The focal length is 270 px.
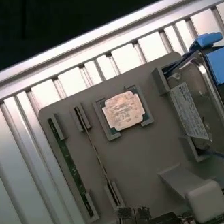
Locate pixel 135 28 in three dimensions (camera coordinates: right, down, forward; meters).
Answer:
(0.033, -0.115, 0.373)

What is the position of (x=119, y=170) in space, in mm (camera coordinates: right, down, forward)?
(10, 78, 354)

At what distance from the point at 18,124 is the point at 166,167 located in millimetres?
207

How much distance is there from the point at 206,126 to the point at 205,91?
0.147ft

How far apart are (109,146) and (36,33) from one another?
94.2cm

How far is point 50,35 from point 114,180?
3.080 ft

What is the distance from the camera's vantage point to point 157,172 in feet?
1.164

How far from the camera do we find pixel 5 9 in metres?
1.170

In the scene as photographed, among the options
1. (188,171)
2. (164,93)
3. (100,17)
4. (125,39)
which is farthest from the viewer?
(100,17)

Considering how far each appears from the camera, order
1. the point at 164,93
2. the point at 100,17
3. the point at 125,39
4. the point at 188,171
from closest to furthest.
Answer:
the point at 188,171 → the point at 164,93 → the point at 125,39 → the point at 100,17

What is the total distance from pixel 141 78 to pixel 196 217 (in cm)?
19.6

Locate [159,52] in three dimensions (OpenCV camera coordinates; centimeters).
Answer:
(6.4, -8.1, 36.8)

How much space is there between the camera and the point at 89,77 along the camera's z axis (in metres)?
0.370

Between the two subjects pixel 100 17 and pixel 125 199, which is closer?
pixel 125 199

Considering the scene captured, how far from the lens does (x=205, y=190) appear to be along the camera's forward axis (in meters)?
0.220

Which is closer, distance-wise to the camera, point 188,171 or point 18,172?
point 188,171

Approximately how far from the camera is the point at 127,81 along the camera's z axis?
36.0cm

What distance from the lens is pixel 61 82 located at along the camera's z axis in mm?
367

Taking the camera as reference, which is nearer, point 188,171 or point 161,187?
point 188,171

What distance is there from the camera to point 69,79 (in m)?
0.367

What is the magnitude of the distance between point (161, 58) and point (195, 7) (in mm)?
87

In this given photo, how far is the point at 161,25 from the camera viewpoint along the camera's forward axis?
0.372m

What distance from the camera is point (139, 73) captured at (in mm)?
361
